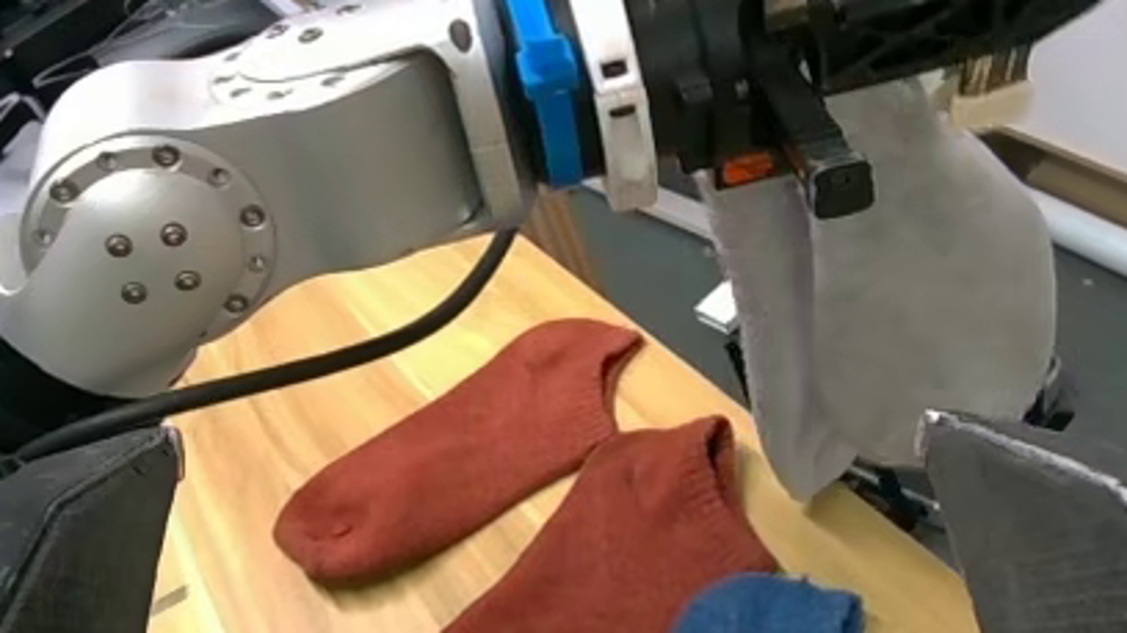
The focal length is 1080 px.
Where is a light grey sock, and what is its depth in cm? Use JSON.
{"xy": [877, 305], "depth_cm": 33.3}
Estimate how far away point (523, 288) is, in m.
0.585
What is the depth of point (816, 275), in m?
0.326
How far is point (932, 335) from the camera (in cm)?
34.1
